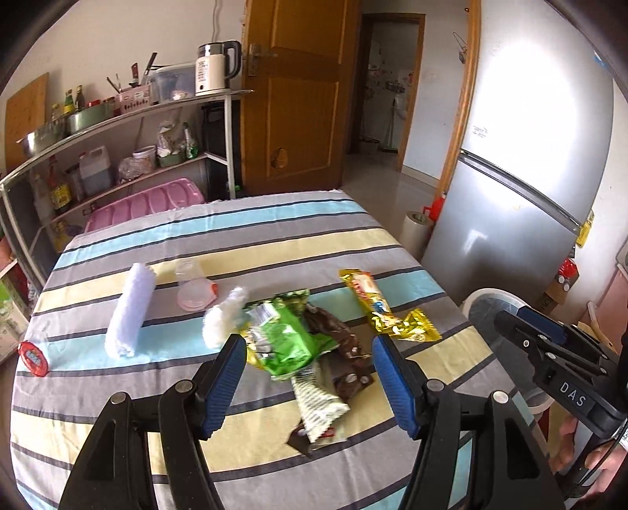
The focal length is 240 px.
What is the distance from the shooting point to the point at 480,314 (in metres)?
0.371

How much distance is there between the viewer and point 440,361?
202 millimetres

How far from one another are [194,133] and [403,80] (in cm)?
330.9

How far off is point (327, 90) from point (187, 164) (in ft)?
3.034

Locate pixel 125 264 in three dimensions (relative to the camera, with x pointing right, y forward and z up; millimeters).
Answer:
(-263, 267, 14)

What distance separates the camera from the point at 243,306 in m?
0.226

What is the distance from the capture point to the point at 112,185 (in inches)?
31.64

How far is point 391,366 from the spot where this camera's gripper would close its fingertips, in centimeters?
5.3

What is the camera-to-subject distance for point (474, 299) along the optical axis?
1.078 feet

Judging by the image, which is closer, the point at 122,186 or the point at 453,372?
the point at 453,372

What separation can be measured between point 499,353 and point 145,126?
164.1 cm

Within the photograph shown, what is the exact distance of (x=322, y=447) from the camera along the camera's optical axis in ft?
0.470

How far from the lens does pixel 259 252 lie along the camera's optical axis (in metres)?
0.305

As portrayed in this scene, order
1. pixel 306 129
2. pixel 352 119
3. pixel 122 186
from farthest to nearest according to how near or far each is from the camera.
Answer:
pixel 352 119 > pixel 306 129 > pixel 122 186

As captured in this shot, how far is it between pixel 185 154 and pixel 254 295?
1.142 meters

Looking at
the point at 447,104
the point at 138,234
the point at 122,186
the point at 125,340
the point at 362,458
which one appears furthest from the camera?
the point at 447,104

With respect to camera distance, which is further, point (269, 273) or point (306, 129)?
point (306, 129)

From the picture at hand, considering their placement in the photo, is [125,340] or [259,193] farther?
[259,193]

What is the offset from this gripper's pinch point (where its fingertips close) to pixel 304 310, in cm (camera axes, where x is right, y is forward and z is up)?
(-0.6, 9.0, 0.2)

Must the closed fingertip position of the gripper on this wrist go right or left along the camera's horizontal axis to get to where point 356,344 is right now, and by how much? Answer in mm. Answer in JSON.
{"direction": "right", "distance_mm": 39}

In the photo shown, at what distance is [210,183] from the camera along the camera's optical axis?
4.045 feet

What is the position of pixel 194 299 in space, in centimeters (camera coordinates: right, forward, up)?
(-12.5, 23.6, -2.7)

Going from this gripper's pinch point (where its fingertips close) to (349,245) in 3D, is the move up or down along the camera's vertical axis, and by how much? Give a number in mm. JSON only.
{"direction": "up", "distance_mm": 75}

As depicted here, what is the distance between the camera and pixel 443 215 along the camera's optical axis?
72.9 centimetres

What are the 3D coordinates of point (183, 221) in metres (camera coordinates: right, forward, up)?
(-0.212, 0.352, 0.088)

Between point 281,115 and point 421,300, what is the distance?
1.227 meters

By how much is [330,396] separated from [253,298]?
13.7 cm
